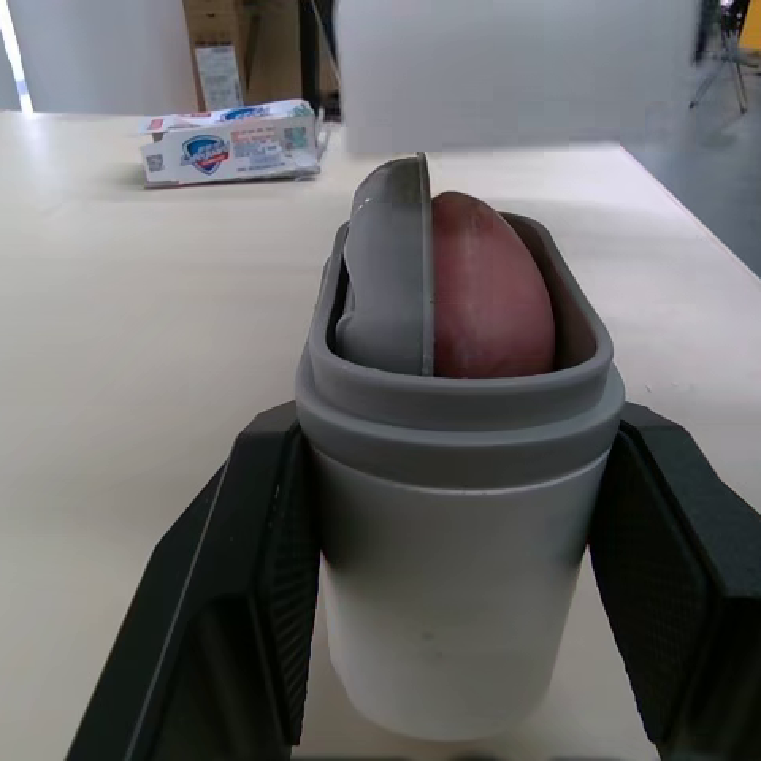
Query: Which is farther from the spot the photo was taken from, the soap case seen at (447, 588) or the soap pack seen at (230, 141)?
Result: The soap pack.
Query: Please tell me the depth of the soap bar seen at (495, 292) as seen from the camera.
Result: 7.8 centimetres.
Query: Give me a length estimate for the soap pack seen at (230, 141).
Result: 10.8 centimetres.
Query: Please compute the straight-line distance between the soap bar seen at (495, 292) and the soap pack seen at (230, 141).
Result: 36.0 centimetres.
